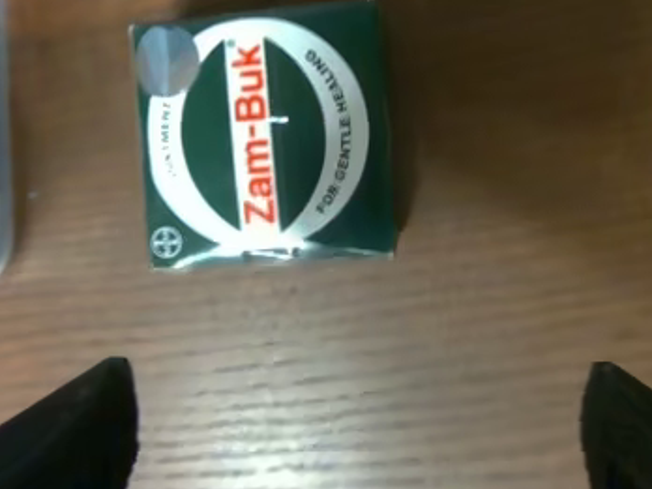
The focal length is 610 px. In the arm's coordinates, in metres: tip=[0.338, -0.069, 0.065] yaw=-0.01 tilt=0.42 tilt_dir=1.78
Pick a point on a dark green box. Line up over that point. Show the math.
Dark green box: at (265, 143)
Where the gripper would land: (385, 305)
Error right in the picture ≈ -0.027 m
Error up in the picture ≈ 0.045 m
Picture right, in the arm's axes = (cos(yaw), sin(yaw)) = (cos(-0.01), sin(-0.01)) = (1.000, -0.010)
Picture up, in the arm's axes = (-sin(yaw), cos(yaw)) = (0.010, 1.000)
Move = error right × picture right + error up × picture up = -0.027 × (1.000, -0.010) + 0.045 × (0.010, 1.000) = (-0.027, 0.045) m
New position = tip + move = (0.338, -0.069) + (-0.027, 0.045) = (0.311, -0.024) m
Distance to move = √((-0.027)² + 0.045²) = 0.052 m
Already lined up (within 0.02 m)? 0.052 ≥ 0.02, so no
